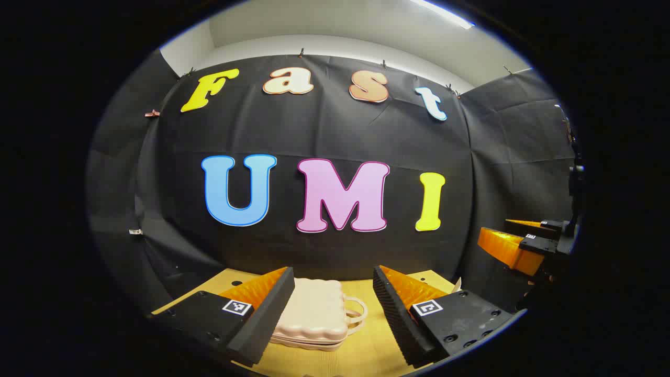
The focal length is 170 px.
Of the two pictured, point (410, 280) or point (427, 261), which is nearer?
point (410, 280)

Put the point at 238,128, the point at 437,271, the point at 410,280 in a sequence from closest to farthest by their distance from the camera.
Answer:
the point at 410,280 < the point at 238,128 < the point at 437,271

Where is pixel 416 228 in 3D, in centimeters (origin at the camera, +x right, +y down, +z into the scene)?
(36.1, 19.1, 70.8)

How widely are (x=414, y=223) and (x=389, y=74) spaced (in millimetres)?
938

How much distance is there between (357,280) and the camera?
744 mm

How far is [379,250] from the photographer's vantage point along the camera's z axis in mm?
694

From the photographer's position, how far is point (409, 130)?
0.717 m

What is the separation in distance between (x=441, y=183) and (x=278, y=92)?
0.925 m

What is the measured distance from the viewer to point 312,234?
0.654m

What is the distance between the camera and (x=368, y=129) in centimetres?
68.1

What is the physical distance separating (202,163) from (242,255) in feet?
1.704

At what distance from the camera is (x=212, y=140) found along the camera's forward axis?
1.926 feet

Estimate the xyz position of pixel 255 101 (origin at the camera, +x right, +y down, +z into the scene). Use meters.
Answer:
(-0.381, -0.471, 0.607)

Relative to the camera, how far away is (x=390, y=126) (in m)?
0.701

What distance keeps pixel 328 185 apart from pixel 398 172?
0.998 feet

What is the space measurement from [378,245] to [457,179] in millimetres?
587

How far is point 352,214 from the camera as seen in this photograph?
66.2 cm

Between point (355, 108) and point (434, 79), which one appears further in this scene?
point (434, 79)

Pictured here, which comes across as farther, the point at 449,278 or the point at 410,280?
the point at 449,278

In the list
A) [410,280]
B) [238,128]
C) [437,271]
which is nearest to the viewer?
[410,280]

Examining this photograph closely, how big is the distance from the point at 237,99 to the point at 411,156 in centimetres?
88.8

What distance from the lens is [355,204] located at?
658 millimetres

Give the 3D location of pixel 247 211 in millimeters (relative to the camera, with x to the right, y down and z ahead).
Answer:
(-366, 88, 609)
